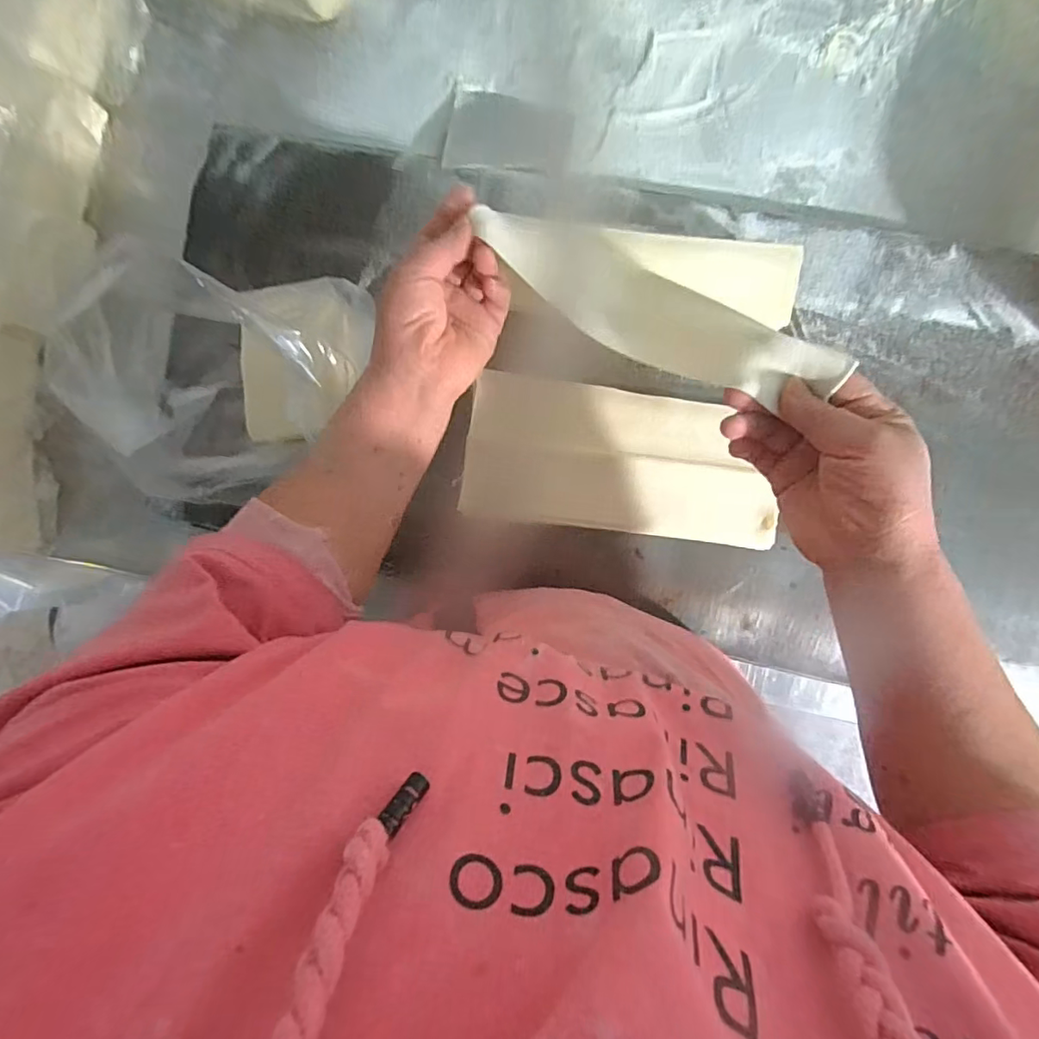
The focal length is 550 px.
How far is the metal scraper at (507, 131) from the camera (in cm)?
47.2
